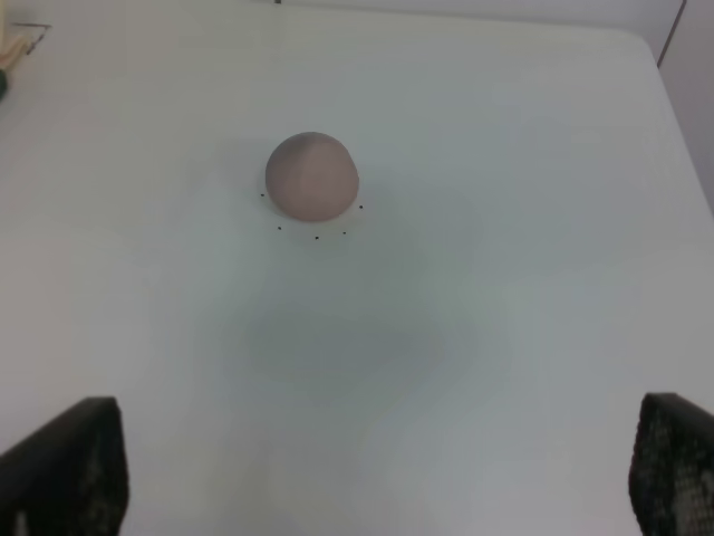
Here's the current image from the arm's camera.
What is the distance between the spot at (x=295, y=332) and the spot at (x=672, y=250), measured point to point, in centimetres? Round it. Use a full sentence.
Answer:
The estimated distance from the spot at (x=672, y=250) to the spot at (x=295, y=332) is 27 cm.
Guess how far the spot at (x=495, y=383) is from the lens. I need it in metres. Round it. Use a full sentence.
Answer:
The spot at (x=495, y=383) appears at a camera distance of 0.40 m.
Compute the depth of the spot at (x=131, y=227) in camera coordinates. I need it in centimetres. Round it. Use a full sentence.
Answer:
The range from the camera to the spot at (x=131, y=227) is 47 cm.
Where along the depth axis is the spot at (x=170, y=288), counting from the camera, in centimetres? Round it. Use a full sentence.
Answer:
Relative to the camera, the spot at (x=170, y=288) sits at a depth of 43 cm.
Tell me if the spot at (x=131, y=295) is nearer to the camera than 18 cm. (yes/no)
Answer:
no
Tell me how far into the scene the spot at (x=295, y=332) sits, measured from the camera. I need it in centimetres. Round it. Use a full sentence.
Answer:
Measured from the camera, the spot at (x=295, y=332) is 42 cm away.
